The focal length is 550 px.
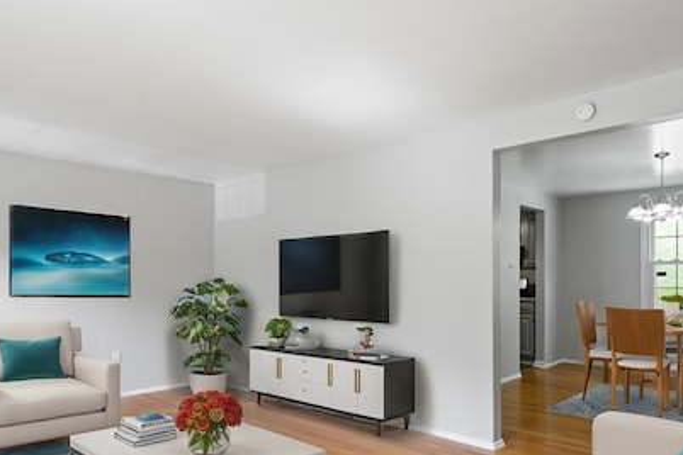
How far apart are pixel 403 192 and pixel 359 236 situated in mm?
555

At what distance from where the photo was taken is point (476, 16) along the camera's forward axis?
8.24 feet

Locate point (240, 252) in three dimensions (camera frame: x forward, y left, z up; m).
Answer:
(6.17, 1.14, -0.28)

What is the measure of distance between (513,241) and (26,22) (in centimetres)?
559

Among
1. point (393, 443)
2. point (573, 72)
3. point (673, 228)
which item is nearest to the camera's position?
point (573, 72)

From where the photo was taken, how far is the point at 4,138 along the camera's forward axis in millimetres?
4551

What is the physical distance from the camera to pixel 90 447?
2.58 meters

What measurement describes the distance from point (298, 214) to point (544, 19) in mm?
3328

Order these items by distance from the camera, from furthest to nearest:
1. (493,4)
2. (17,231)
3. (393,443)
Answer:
(17,231), (393,443), (493,4)

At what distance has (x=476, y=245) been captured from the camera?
4067 millimetres

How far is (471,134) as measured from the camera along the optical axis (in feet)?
13.6

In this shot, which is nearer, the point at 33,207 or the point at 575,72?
the point at 575,72

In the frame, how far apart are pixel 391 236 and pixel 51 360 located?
285cm

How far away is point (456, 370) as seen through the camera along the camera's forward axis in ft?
13.5

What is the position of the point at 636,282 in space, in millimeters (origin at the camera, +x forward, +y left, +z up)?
(7389, -3992, -754)

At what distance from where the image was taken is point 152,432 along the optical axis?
2677mm

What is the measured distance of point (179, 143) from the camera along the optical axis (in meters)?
4.77

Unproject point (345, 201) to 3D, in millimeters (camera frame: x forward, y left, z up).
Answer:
(5031, -39, 237)

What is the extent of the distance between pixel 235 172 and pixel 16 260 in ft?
7.41

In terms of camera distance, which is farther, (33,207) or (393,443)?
(33,207)

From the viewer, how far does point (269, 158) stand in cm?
533

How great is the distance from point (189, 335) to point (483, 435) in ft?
10.4

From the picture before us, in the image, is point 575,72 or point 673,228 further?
point 673,228
